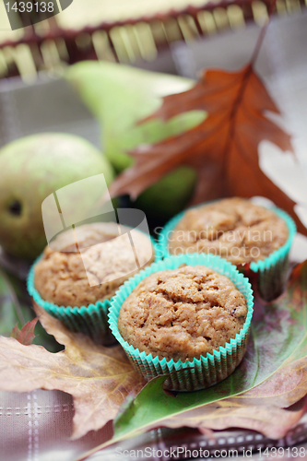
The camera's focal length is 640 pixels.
the green pear located at (123, 116), width
(Unit: m) Tell me briefly. Answer: Width-wise, the green pear located at (123, 116) comes in at 0.07 meters.
To grasp the muffin located at (184, 320), what opening width is needed, in m? Tell me briefly. Answer: Width-wise, the muffin located at (184, 320) comes in at 0.06 meters.
What does the autumn leaf located at (215, 142) measure across, in m? Tell me briefly. Answer: Measured across, the autumn leaf located at (215, 142) comes to 0.11 meters.
